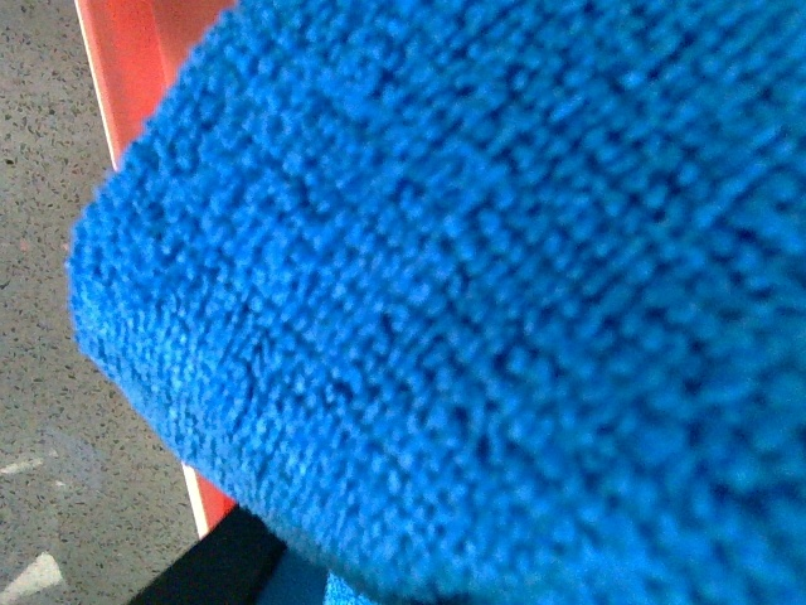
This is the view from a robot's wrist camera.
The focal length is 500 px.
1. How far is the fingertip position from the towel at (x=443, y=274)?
5.3 cm
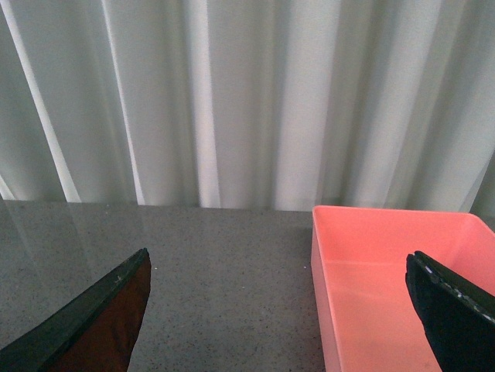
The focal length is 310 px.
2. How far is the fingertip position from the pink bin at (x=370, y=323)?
38.9 cm
